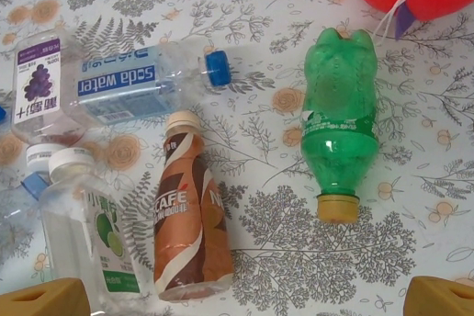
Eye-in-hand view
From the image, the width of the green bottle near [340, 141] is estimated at 5.4 centimetres.
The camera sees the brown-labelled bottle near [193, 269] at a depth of 25.2 centimetres.
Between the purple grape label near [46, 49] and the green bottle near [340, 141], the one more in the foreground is the green bottle.
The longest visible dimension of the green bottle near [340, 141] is 15.3 centimetres.
